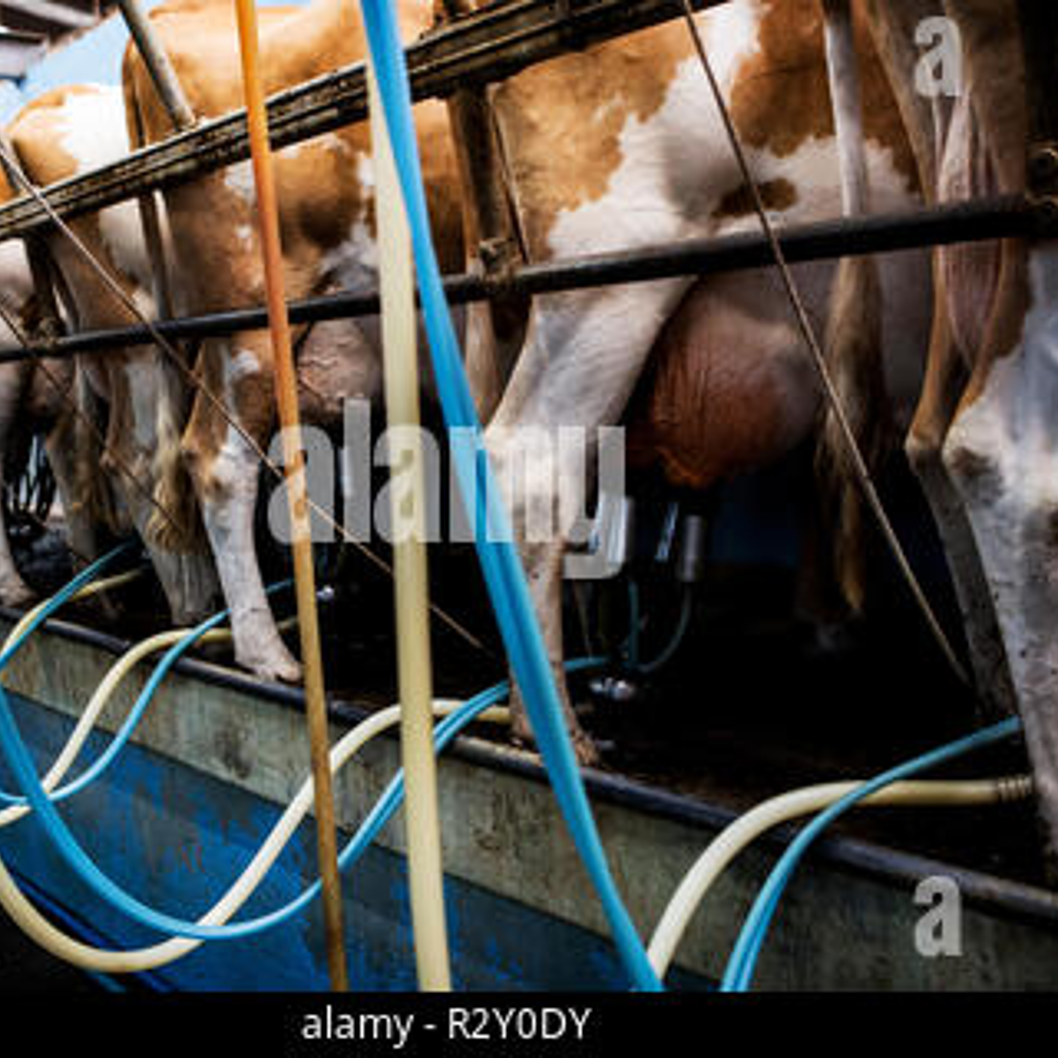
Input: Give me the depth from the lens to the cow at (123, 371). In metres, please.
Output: The cow at (123, 371) appears at a camera distance of 2.88 m.
